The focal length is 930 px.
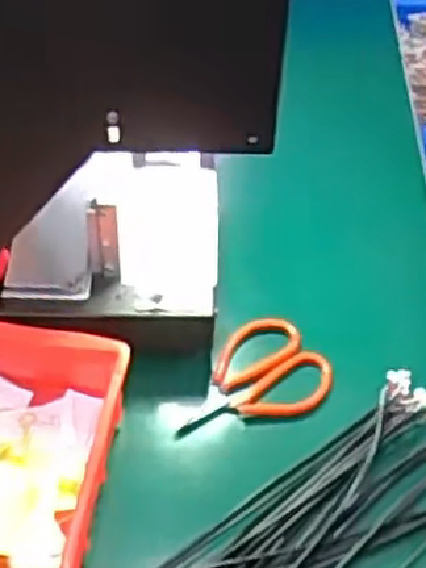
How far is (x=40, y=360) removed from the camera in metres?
0.631

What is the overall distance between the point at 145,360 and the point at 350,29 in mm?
530

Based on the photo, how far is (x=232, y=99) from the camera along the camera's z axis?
0.496 meters

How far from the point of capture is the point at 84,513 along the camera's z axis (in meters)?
0.577

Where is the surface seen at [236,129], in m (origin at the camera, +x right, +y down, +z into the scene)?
(0.012, -0.084, 0.504)

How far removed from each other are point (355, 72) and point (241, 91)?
0.564 m

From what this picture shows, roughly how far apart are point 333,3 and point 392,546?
620 millimetres

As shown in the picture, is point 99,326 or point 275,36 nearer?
point 275,36

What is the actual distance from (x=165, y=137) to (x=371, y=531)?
277 millimetres

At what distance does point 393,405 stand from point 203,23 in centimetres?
30.8

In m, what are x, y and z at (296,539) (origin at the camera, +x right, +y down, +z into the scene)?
(0.051, 0.158, 0.582)

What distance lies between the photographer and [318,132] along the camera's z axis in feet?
3.259

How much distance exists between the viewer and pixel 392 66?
106.6 centimetres

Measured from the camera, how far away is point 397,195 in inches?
40.88

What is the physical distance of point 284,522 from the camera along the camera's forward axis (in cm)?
58.8

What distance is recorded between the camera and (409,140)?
1065 mm

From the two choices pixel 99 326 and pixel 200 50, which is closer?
pixel 200 50

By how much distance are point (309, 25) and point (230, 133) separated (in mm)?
526

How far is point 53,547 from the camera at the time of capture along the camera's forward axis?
57.2cm

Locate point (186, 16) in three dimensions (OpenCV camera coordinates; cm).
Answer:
(-1.3, -13.2, 45.3)
